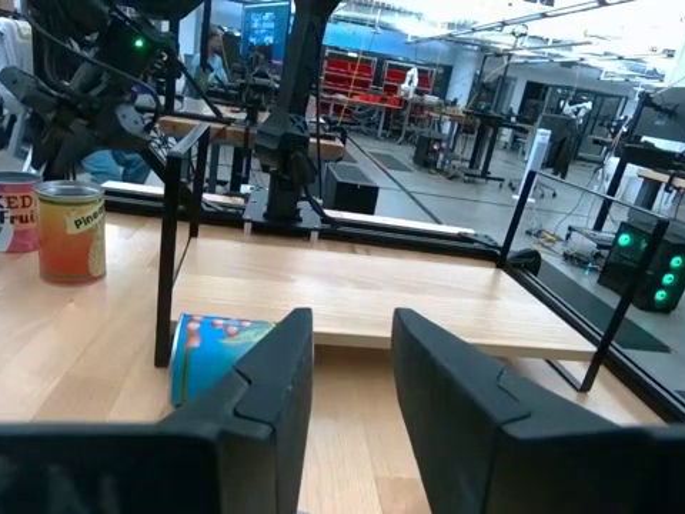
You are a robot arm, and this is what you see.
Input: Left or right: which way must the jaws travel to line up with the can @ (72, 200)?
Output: left
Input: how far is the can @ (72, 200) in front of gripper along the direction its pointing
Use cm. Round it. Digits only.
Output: 35
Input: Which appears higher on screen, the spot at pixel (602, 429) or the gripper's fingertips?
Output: the gripper's fingertips
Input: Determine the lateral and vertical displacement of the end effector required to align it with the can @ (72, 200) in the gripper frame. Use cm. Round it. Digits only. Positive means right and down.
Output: -25, 5
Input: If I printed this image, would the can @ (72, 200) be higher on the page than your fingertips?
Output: yes
